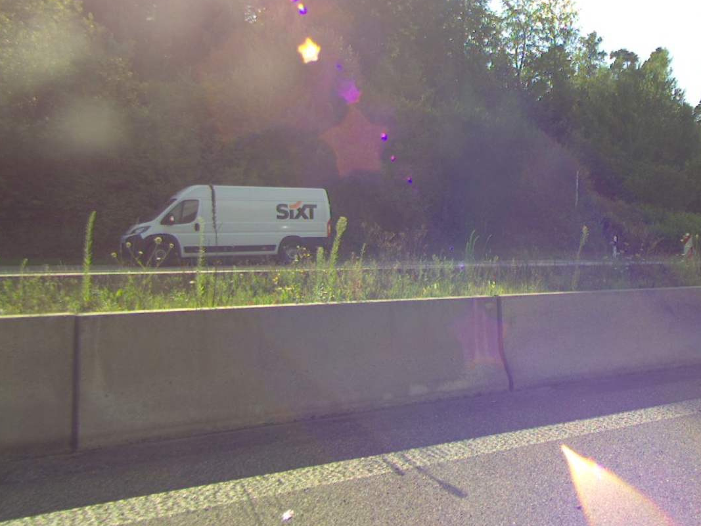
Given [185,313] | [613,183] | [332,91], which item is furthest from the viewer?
[613,183]

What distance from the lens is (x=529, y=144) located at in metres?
34.2

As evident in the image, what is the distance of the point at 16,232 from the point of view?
79.8ft

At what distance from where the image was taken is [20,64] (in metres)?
21.8

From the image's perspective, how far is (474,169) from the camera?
32249 millimetres

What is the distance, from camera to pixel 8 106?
25182mm

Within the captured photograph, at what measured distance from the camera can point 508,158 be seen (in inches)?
1301

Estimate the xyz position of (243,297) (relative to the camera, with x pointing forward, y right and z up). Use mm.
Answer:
(5833, -905, -282)

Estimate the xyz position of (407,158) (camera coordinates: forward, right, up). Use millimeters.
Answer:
(30861, 2769, 4842)

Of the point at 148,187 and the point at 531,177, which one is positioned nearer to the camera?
the point at 148,187

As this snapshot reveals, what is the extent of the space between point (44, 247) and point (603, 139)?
49.4 m

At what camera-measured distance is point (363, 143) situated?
29.1 metres

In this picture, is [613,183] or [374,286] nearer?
[374,286]

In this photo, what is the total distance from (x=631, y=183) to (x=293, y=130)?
27229 millimetres

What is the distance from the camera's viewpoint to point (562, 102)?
60.9 m

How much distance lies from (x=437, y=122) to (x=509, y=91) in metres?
26.5

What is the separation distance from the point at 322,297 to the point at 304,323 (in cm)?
47

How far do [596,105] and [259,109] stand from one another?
145 feet

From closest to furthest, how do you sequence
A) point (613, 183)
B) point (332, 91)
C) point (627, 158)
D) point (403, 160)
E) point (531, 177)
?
point (332, 91), point (403, 160), point (531, 177), point (613, 183), point (627, 158)

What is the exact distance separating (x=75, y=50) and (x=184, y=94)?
531cm

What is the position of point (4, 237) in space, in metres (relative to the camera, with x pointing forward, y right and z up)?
(23.97, -11.67, 0.89)

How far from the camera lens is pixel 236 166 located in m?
26.7

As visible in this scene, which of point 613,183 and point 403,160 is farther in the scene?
point 613,183
